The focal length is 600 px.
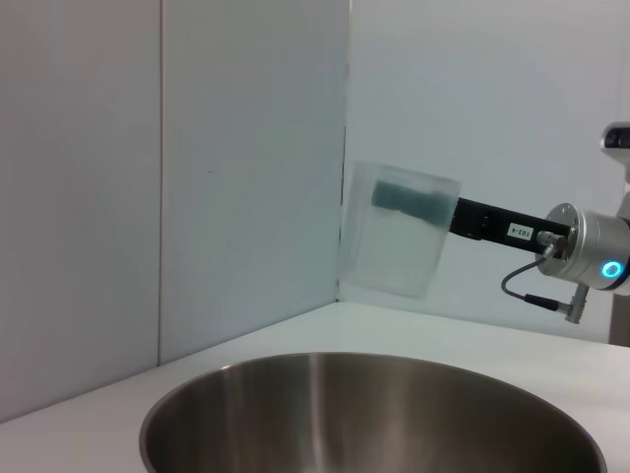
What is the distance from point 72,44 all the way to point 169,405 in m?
0.334

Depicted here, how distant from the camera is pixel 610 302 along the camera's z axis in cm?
76.7

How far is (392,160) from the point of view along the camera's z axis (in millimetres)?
890

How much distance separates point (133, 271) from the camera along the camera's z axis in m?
0.584

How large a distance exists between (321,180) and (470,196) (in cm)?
21.1

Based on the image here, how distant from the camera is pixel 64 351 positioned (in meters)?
0.526

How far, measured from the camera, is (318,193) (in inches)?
34.24

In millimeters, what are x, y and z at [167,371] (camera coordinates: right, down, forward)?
(-151, 138, 614)

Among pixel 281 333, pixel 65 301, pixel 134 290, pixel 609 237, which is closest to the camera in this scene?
pixel 609 237

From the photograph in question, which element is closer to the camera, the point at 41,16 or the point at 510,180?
the point at 41,16

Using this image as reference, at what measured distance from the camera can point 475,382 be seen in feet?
1.212

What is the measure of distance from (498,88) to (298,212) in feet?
1.030

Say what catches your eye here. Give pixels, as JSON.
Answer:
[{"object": "clear grain cup", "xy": [394, 230]}]

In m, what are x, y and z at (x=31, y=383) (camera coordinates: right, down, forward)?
(-0.236, 0.123, 0.501)

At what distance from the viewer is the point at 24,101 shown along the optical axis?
0.471m

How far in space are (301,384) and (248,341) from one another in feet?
1.114

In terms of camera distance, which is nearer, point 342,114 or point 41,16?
point 41,16

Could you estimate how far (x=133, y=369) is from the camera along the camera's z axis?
23.46 inches
